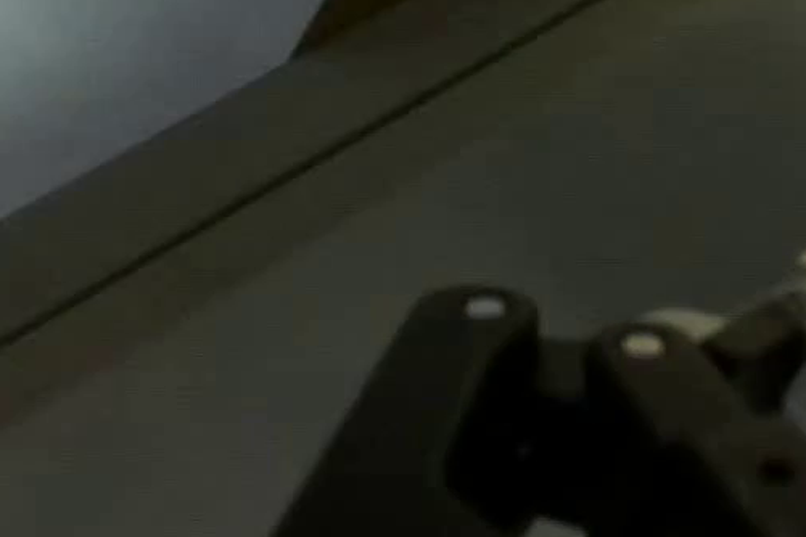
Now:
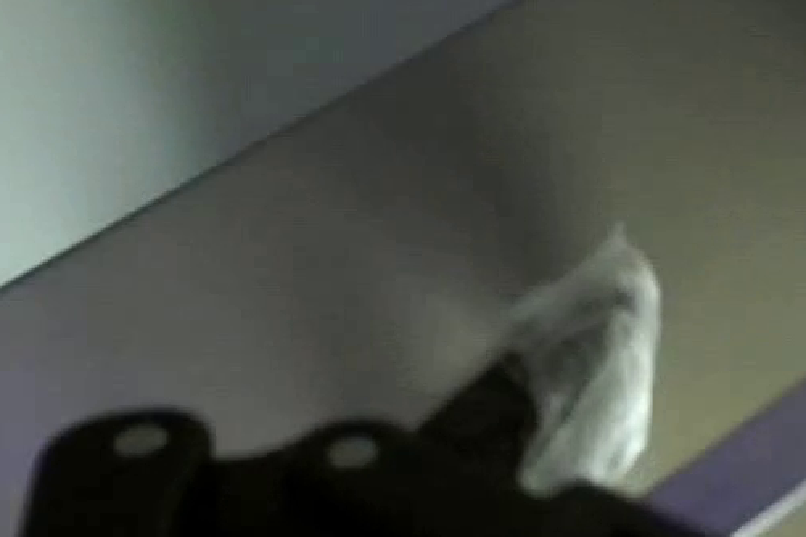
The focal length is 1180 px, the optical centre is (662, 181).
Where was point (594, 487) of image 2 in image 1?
on the gripper
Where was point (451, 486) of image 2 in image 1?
on the gripper
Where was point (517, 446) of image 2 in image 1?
on the gripper
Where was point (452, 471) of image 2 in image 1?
on the gripper
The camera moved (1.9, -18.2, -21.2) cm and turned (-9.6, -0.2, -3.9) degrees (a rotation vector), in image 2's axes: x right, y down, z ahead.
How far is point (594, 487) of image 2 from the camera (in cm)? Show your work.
Same point in image 1: it moves with the camera, so can't triangulate
Depth ≈ 9.9 cm
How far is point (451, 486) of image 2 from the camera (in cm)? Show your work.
Same point in image 1: it moves with the camera, so can't triangulate
Depth ≈ 9.7 cm
